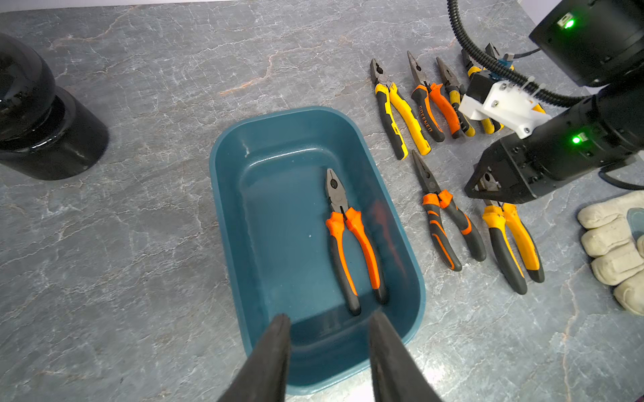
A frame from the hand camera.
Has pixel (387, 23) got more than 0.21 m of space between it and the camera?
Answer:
Yes
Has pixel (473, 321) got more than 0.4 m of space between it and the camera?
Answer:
No
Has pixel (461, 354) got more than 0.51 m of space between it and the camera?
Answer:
No
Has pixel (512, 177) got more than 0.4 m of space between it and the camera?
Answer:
No
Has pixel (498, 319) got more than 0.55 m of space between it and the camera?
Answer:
No
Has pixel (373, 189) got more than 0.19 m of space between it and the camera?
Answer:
Yes
